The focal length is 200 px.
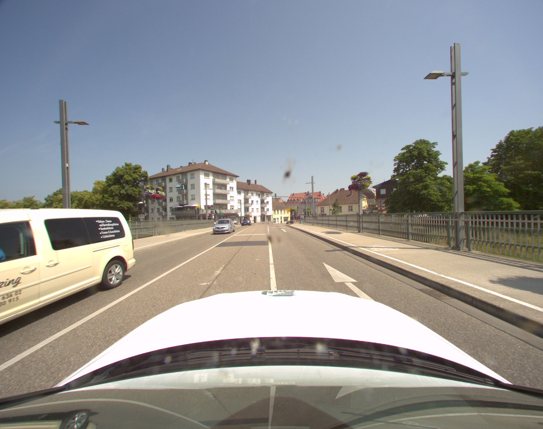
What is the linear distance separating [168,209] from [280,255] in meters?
60.3

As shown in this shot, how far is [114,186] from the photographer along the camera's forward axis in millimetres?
52176

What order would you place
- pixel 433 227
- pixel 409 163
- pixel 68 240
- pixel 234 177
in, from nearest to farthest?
pixel 68 240 → pixel 433 227 → pixel 409 163 → pixel 234 177

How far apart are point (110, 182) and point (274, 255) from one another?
66.6 m

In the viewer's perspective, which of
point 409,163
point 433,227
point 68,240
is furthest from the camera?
point 409,163

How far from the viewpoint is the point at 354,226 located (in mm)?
15345

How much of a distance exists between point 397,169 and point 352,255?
32.1 metres

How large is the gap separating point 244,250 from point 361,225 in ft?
30.1

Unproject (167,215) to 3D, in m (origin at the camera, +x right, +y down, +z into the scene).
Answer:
(-31.71, 0.49, 59.55)

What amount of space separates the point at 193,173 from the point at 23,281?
55.5m

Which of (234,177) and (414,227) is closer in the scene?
(414,227)

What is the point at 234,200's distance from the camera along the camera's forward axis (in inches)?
2487

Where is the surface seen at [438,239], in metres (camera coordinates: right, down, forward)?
(6.44, 1.03, 8.03)

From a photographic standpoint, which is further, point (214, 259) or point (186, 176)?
point (186, 176)

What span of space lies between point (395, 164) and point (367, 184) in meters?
26.4

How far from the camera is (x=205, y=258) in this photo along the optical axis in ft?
24.9

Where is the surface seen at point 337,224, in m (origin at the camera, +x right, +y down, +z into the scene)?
(5.92, 1.07, 19.25)

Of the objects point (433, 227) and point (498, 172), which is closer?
point (433, 227)

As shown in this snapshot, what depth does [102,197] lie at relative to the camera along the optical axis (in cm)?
5776

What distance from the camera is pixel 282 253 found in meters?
8.05

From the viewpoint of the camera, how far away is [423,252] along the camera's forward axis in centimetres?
688

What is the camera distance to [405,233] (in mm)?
9753

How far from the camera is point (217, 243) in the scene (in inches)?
468
